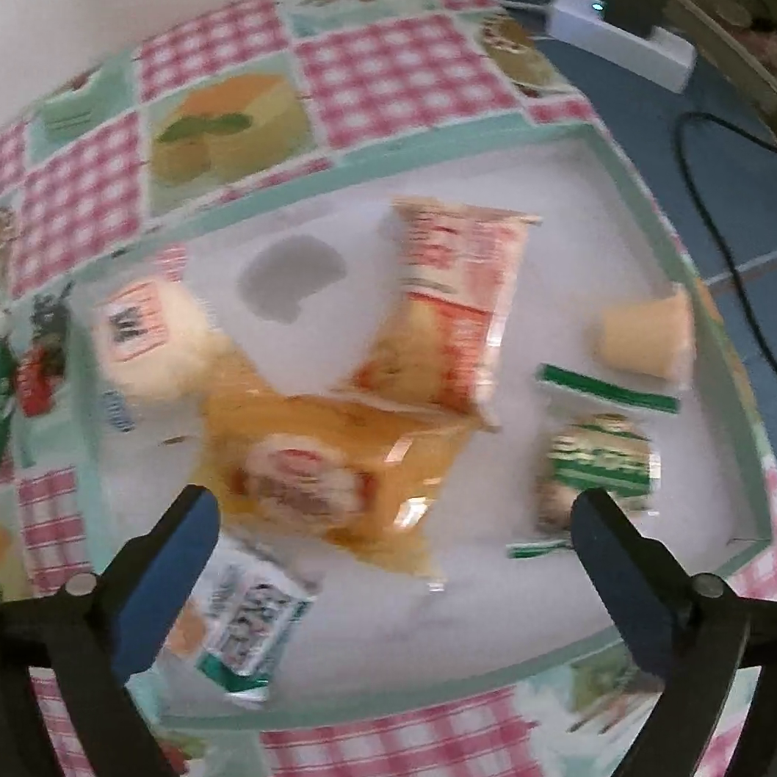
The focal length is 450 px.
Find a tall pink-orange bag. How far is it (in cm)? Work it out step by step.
Pixel: (449, 313)
Edges: (419, 406), (472, 206)
Apparent size = √((472 − 419)² + (406 − 206)²) = 207 px
True size ≈ 8.3 cm
Depth = focal length × true size / apparent size = 450 × 8.3 / 207 = 18.0 cm
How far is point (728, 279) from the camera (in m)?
0.20
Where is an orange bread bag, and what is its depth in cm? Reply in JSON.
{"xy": [310, 468], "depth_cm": 14.3}
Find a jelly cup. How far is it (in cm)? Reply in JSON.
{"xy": [648, 332], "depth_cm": 16.1}
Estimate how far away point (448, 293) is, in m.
0.17
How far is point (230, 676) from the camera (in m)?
0.14
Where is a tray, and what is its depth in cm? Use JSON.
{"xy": [717, 358], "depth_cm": 16.5}
